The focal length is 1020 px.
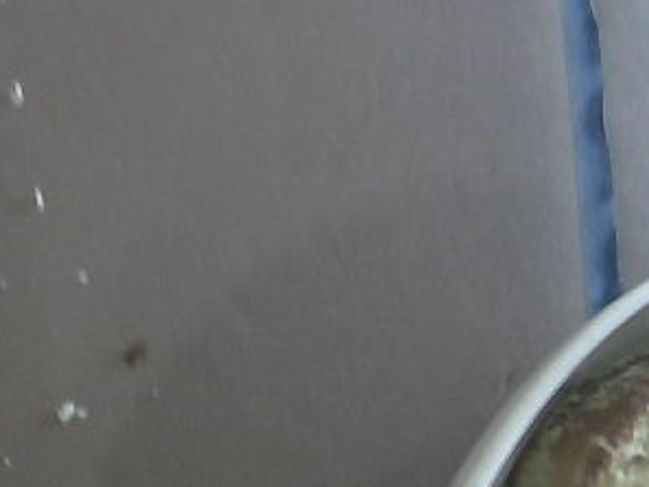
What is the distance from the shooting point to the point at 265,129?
0.213 meters

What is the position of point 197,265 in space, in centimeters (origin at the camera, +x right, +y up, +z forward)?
(-2.5, -0.4, 20.3)

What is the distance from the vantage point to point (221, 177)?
8.17 inches

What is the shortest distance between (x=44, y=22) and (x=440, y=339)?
0.105 meters

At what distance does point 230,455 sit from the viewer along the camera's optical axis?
0.199 metres

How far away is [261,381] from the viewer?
0.204m

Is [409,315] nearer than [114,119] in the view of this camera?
No

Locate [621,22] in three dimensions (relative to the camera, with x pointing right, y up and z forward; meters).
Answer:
(0.073, 0.054, 0.257)

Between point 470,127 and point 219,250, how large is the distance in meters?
0.068

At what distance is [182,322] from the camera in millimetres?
200

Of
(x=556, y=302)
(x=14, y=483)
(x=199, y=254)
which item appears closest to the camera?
(x=14, y=483)

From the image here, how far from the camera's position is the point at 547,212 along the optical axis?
0.786ft

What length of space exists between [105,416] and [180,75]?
7.0cm

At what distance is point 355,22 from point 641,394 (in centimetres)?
10.4

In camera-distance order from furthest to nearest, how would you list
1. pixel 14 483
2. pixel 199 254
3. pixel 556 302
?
pixel 556 302, pixel 199 254, pixel 14 483

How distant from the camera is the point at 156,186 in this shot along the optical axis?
202mm

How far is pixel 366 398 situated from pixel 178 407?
0.041m

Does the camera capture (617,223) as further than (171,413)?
Yes

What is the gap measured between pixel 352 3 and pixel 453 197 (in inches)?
1.89

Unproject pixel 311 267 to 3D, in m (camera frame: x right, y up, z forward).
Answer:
(-0.003, -0.005, 0.213)

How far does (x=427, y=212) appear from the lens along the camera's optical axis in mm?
226

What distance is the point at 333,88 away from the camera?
22.1cm

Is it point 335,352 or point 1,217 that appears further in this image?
point 335,352
